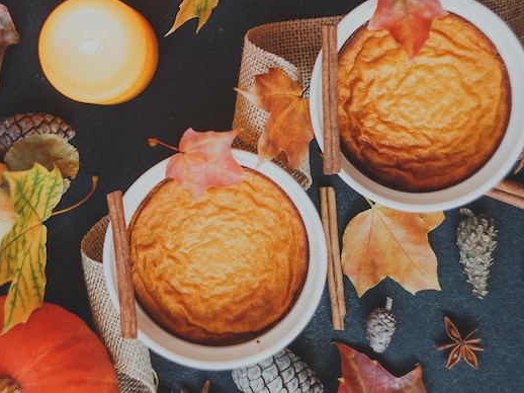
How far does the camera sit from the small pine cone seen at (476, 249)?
Looks like 56 cm.
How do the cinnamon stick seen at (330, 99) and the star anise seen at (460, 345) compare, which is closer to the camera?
Closer: the cinnamon stick
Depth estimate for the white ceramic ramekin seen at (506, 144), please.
It's roughly 51 cm from the lens.
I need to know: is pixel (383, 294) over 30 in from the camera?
No
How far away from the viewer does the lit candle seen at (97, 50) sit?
Estimated at 54 cm.
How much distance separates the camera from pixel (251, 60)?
Approximately 54 cm.
